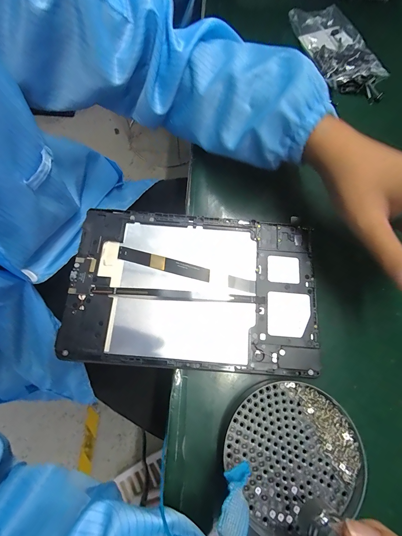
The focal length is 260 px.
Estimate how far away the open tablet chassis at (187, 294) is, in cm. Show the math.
Opposite edges: (69, 288), (316, 305)
Real size ≈ 24.2 cm
Size in pixels = √((316 - 69)² + (305 - 288)²) = 248 px
Depth = focal length × real size / size in pixels = 260 × 24.2 / 248 = 25.4 cm
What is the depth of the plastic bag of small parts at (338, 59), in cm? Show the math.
Opposite edges: (301, 10), (370, 103)
Real size ≈ 16.4 cm
Size in pixels = √((370 - 301)² + (103 - 10)²) = 116 px
Depth = focal length × real size / size in pixels = 260 × 16.4 / 116 = 36.8 cm
